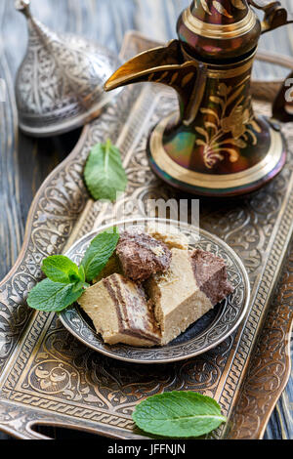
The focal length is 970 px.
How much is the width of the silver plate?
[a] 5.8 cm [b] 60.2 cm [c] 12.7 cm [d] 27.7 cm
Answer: c
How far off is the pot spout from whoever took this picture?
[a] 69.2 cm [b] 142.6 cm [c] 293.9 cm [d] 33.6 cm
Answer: a
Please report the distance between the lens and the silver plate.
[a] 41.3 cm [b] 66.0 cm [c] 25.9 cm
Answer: b
